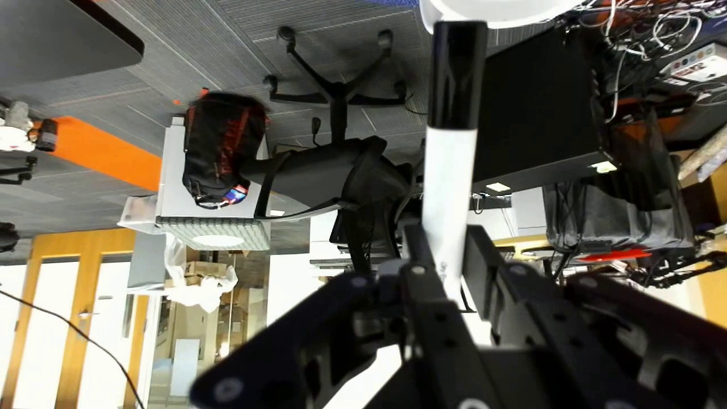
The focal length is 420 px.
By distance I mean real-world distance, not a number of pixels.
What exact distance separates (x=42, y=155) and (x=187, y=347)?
2.893 meters

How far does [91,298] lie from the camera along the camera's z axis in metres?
4.752

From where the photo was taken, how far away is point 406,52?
1618mm

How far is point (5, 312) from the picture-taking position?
491.9 centimetres

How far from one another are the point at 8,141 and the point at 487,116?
223.9cm

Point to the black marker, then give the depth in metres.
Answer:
[450, 165], 0.147 metres

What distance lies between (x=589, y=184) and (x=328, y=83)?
3.557 feet

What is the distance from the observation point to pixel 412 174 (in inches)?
67.62

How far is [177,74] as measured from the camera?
1.734 metres

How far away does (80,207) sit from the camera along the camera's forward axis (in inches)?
152.97

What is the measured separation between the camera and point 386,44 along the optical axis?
1509 millimetres

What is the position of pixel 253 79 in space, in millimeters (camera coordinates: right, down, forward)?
(-486, -537, 1776)

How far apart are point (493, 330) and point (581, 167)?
1525mm

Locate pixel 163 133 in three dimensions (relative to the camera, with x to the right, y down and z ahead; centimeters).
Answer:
(-112.9, -40.2, 231.0)

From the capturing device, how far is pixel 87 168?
2881 millimetres

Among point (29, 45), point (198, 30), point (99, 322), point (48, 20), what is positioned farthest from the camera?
point (99, 322)

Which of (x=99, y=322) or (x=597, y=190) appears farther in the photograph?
(x=99, y=322)

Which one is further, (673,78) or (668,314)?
(673,78)
